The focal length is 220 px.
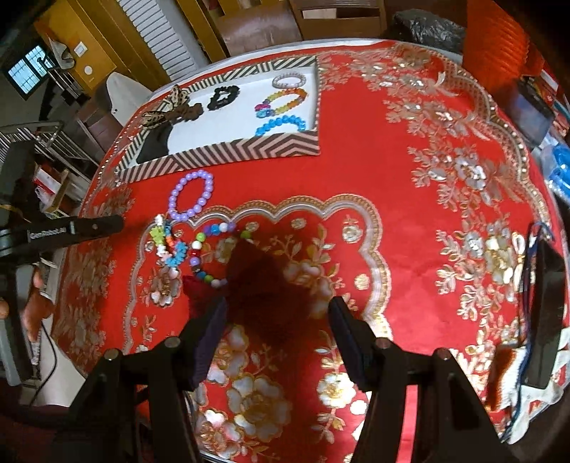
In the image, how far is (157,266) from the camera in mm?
223

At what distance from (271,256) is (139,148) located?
34.1cm

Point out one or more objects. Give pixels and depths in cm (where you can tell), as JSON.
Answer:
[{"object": "striped tray", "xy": [248, 151], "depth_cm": 22.5}, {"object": "bright charm bracelet", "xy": [169, 246]}, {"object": "black phone", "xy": [543, 313]}, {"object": "mixed bead bracelet", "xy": [206, 256]}, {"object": "purple bead bracelet", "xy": [193, 195]}, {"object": "dark red bow", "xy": [263, 281], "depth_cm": 18.4}]

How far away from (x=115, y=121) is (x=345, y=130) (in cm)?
115.7

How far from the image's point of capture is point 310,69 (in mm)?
288

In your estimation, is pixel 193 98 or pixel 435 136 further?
pixel 193 98

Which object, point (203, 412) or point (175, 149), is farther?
point (175, 149)

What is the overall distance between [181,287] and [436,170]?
294 mm

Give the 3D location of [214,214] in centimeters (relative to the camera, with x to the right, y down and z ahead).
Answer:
(-6.4, -3.1, 22.6)

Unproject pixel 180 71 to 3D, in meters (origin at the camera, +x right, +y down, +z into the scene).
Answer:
(-0.522, -0.950, 0.838)

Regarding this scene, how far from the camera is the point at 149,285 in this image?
0.216m

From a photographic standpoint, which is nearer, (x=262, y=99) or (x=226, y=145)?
(x=226, y=145)

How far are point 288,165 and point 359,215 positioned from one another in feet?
0.309

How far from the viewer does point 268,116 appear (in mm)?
267

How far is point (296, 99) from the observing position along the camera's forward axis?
266 millimetres

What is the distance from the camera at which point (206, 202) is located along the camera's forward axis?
23.3 centimetres

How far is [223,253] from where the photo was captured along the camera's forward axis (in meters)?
0.203

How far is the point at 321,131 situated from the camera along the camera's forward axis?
9.20 inches
